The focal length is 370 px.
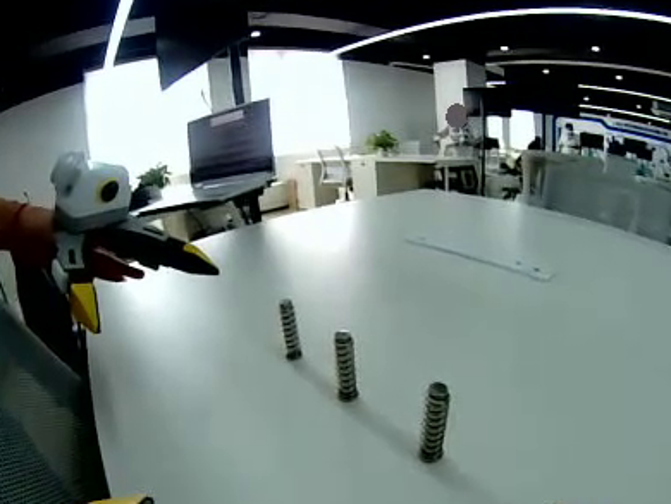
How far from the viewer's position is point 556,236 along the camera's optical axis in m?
0.713

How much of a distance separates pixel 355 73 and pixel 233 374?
5.739 meters

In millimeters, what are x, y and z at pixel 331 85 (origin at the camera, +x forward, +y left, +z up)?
(5050, 65, 2513)

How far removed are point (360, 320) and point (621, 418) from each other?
28.5 cm

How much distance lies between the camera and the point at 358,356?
0.328 m

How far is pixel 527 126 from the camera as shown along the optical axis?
5.055 m

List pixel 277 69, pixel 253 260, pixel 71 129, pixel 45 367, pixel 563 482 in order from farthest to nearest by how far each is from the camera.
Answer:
1. pixel 277 69
2. pixel 71 129
3. pixel 253 260
4. pixel 45 367
5. pixel 563 482

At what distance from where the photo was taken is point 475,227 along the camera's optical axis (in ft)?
2.543

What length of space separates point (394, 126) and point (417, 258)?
561.8cm

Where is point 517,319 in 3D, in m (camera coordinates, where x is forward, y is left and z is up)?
(0.373, -0.206, -0.068)

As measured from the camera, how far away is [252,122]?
1023mm

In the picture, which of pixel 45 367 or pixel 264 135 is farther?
pixel 264 135

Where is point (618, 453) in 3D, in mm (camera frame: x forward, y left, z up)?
(173, -206, -129)

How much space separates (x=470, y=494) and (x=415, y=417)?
79mm

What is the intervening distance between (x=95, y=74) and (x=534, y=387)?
4772 mm

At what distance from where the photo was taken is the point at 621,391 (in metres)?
0.234

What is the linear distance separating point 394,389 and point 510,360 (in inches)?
4.62

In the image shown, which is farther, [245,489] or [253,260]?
[253,260]

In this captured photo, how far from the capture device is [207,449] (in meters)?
0.224

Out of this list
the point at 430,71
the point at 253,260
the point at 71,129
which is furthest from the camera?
the point at 430,71

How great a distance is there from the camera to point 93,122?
3.344 meters

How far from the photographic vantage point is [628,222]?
828 millimetres

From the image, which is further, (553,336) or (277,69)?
(277,69)
